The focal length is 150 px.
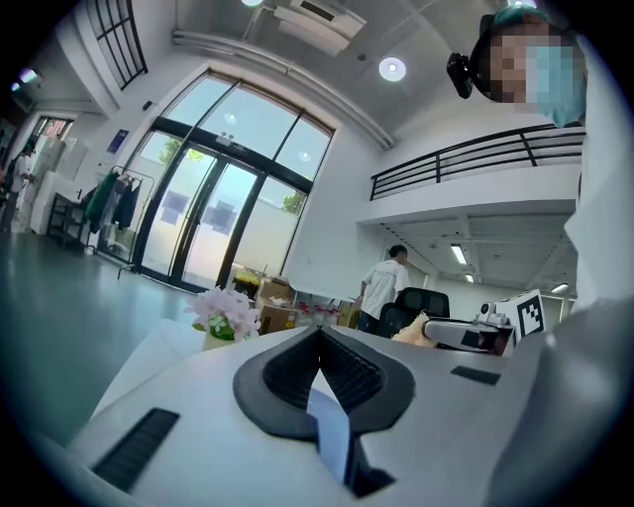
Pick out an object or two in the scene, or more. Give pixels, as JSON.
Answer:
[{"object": "plate", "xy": [329, 431]}]

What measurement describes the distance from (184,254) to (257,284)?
1284 mm

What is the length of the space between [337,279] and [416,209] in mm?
1892

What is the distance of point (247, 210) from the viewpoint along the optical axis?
236.4 centimetres

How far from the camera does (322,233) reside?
2.746 metres

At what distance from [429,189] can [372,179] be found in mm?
1678

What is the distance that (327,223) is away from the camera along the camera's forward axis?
279.1cm

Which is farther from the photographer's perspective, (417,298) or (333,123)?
(333,123)

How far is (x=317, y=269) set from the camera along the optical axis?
8.902 feet

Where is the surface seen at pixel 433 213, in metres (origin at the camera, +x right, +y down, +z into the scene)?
(1.729, -0.587, 1.866)

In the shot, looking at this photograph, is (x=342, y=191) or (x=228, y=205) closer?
(x=228, y=205)

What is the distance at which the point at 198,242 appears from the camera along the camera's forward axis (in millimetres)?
2029

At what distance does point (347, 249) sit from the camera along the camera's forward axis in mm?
3015

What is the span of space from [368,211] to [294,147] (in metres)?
2.042

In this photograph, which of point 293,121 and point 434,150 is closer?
point 434,150

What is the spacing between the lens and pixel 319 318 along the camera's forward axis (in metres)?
2.143

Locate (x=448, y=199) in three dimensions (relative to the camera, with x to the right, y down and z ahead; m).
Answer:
(1.779, -0.725, 1.586)

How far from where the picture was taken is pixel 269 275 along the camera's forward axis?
2511mm
